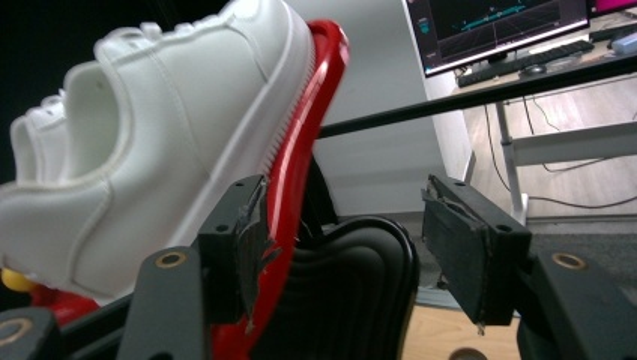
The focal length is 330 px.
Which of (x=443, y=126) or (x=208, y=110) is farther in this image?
(x=443, y=126)

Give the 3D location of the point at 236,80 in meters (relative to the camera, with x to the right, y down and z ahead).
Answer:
(-0.053, -0.065, 0.213)

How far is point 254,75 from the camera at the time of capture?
0.718 ft

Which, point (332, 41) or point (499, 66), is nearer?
point (332, 41)

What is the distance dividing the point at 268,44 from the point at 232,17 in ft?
0.102

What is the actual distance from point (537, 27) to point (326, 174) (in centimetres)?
125.8

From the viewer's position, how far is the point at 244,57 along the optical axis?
21.8cm

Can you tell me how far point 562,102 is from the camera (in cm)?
188.3

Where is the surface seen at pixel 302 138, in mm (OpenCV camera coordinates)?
(-10, -27, 216)

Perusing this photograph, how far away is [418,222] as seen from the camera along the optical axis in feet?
6.214

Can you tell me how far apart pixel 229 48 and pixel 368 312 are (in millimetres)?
270

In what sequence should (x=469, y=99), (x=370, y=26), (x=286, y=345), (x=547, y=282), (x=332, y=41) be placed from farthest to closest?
(x=370, y=26)
(x=469, y=99)
(x=286, y=345)
(x=332, y=41)
(x=547, y=282)

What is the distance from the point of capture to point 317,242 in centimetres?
41.2

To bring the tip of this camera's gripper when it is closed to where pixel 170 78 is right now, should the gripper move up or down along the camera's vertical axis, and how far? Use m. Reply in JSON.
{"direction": "up", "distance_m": 0.067}

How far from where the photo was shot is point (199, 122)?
201 millimetres

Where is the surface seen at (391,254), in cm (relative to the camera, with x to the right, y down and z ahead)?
(7.8, 7.9, 34.6)

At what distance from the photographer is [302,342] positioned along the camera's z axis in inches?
13.78

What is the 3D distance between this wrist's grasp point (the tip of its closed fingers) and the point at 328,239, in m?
0.299

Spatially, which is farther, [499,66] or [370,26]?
[370,26]

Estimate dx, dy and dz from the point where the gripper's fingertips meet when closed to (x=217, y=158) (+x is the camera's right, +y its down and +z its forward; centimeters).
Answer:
(-7.2, -2.0, 9.3)

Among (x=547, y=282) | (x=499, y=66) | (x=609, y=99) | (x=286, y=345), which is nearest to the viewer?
(x=547, y=282)

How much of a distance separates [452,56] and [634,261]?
1.035 m

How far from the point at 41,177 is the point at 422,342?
19.19 inches

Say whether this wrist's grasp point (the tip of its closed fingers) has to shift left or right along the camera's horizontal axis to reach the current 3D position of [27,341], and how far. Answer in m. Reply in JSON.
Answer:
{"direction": "left", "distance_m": 0.056}

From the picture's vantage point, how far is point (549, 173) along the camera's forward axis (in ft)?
6.091

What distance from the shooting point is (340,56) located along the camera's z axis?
0.256 metres

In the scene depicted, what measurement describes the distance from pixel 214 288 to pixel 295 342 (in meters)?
0.316
